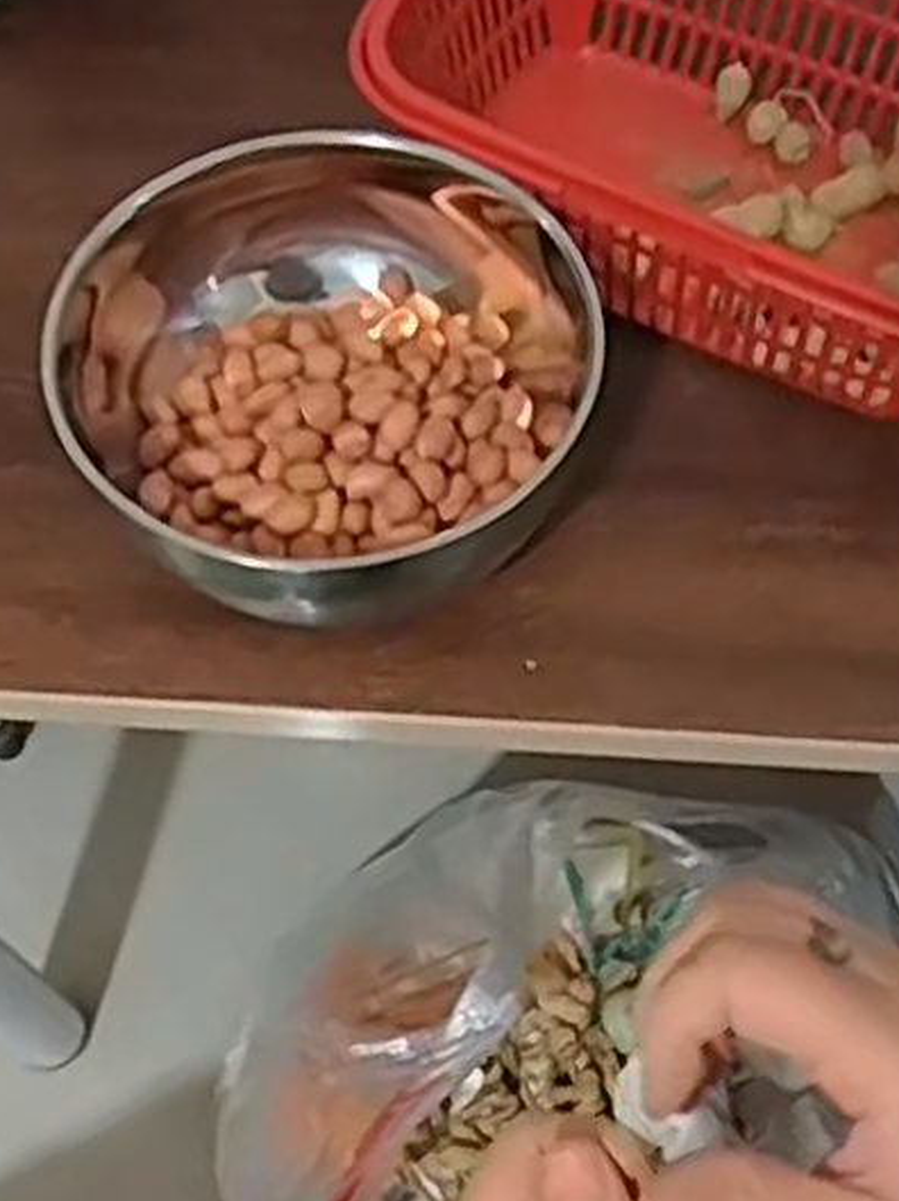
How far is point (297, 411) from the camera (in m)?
0.333
